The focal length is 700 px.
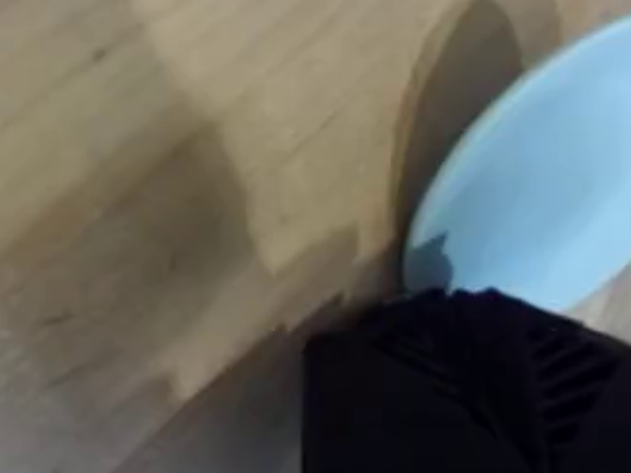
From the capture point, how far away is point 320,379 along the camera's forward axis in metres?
0.149

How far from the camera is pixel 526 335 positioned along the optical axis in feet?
0.544

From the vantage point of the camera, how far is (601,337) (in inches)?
6.49

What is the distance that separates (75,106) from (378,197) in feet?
0.299

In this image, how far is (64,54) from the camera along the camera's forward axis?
3.73 inches

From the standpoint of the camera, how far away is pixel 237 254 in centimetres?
13.6

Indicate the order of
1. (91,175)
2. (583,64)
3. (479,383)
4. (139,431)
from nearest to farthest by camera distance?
1. (91,175)
2. (139,431)
3. (479,383)
4. (583,64)

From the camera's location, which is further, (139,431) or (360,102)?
(360,102)

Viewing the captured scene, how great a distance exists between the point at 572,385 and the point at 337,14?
92mm

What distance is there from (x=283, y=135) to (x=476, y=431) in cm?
6.8

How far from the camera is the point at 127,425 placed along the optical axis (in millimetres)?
125

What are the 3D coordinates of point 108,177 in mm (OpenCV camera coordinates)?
(-32, -9, 106)

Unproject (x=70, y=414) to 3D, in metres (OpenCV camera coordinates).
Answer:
(-0.040, 0.029, 0.113)

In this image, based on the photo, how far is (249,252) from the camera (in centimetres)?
13.9

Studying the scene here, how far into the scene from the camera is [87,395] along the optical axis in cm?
11.5

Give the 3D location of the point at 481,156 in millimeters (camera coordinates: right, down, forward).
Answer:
(43, -21, 185)

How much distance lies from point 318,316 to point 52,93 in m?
0.091

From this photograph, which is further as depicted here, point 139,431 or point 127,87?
point 139,431

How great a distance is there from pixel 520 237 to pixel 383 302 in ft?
0.155

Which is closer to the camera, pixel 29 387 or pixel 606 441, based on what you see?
pixel 29 387

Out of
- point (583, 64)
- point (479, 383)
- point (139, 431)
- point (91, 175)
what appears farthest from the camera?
point (583, 64)

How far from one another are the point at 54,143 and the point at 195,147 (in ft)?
0.090

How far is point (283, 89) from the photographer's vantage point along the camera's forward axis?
13.4cm
